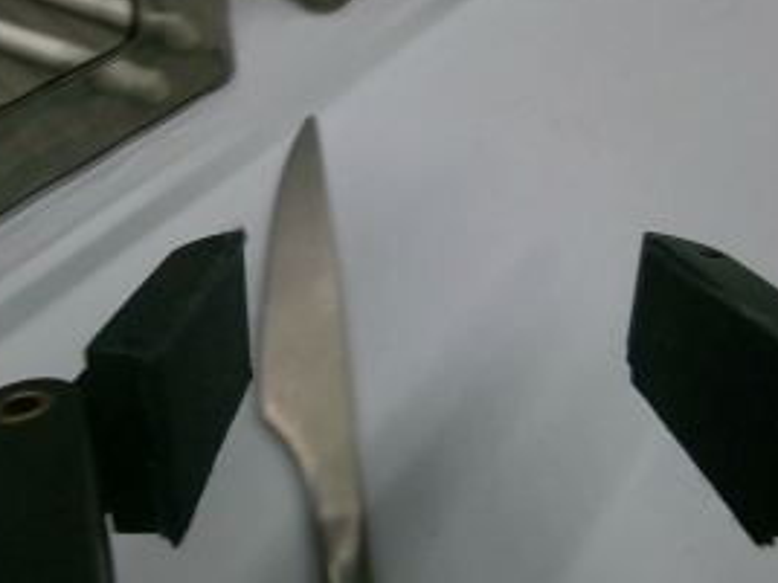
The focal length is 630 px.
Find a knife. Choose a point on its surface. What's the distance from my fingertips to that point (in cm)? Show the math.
Where the fingertips would meet: pixel (439, 276), depth ≈ 11.4 cm
Knife: pixel (306, 407), depth ≈ 15.0 cm
Forward = object depth - fingertip depth = 15.0 - 11.4 = 3.6 cm
Right of the fingertips ≈ -2.9 cm
Down from the fingertips ≈ 3.4 cm
Total distance = √(forward² + right² + down²) = √(3.6² + (-2.9)² + 3.4²) = 5.7 cm
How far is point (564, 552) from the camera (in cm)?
13.7
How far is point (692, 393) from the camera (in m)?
0.082
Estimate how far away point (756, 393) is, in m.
0.070
